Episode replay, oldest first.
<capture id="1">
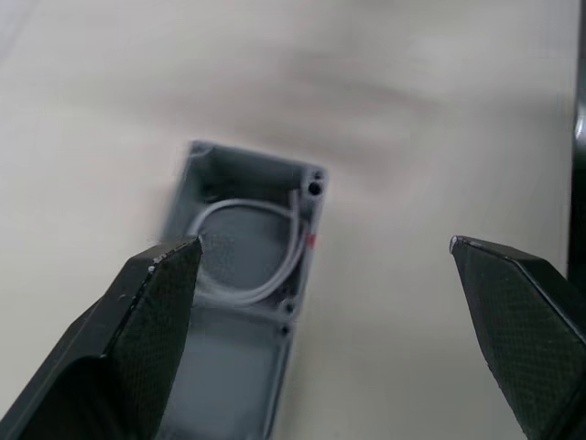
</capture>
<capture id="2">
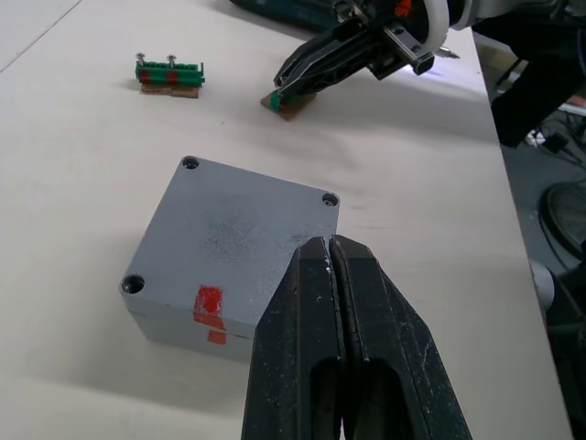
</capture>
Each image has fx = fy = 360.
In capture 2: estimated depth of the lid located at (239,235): 15.4 centimeters
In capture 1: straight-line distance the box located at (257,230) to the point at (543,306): 15.7 centimeters
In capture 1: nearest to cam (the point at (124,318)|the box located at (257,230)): The point at (124,318)
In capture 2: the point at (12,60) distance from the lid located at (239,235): 24.8 centimeters
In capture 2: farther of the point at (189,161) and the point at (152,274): The point at (189,161)
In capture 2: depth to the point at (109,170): 22.5 centimeters
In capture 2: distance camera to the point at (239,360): 17.1 centimeters
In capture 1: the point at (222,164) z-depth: 19.4 centimeters
